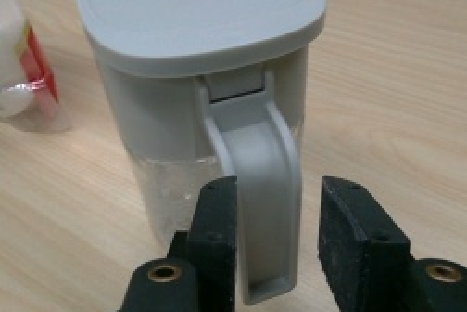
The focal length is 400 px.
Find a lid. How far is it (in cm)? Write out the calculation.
Pixel: (197, 17)
Edges: (82, 19), (321, 19)
Size in the image = 321 - 82 = 239 px
Actual size ≈ 7.1 cm
Distance from the camera = focal length × actual size / size in the image = 400 × 7.1 / 239 = 11.9 cm
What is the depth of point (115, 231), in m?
0.207
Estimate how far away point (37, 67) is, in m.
0.227
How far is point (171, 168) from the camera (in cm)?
13.6
